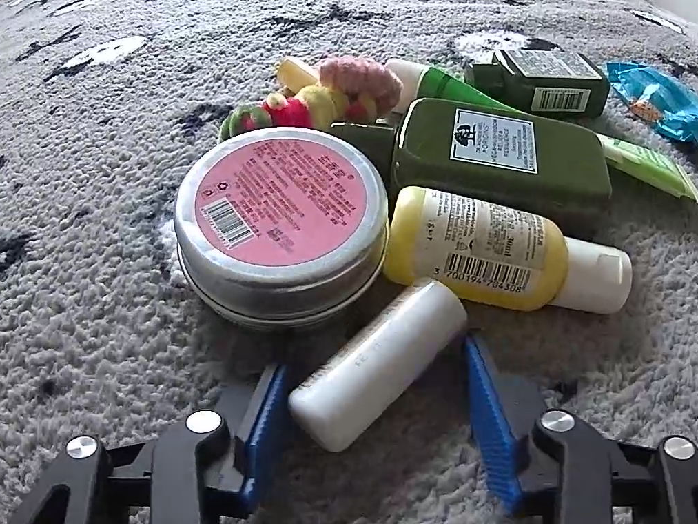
the yellow bottle near (477, 249) - width = 3.0 cm.
the small white tube - width = 1.9 cm.
the yellow bottle near (477, 249) vs the dark green bottle near (498, 156) closest = The yellow bottle.
Distance (the grey fleece blanket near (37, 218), the yellow bottle near (477, 249)) = 18.2 cm.
camera range to the small white tube = 9.9 cm.
the pink-lidded tin near (281, 220) → the crocheted toy near (340, 93) length = 7.5 cm.
depth at the grey fleece blanket = 14.2 cm.
